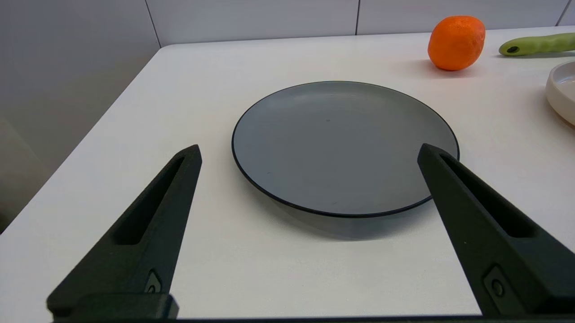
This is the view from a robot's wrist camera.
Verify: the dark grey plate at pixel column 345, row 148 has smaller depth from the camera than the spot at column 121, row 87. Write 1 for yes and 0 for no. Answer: 1
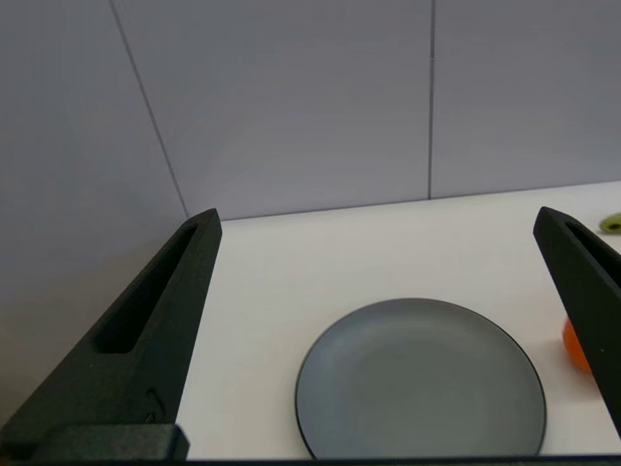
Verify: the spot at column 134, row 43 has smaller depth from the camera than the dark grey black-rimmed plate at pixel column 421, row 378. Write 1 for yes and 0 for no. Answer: 0
